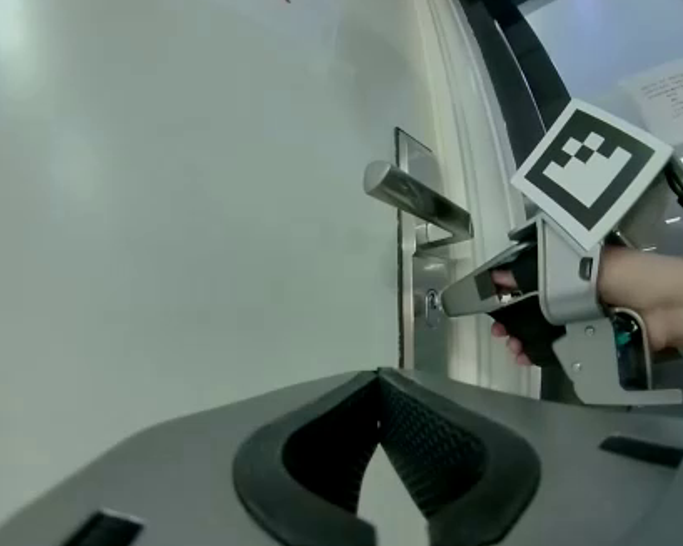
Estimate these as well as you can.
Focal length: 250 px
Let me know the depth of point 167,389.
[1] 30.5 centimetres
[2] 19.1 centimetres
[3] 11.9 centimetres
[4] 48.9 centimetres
[3]

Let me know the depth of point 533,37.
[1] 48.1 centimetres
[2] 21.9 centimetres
[1]

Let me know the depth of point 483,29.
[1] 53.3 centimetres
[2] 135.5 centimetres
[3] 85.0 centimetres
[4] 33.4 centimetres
[1]

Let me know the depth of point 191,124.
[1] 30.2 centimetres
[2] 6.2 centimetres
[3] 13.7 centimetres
[3]

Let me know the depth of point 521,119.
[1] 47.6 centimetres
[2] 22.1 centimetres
[1]

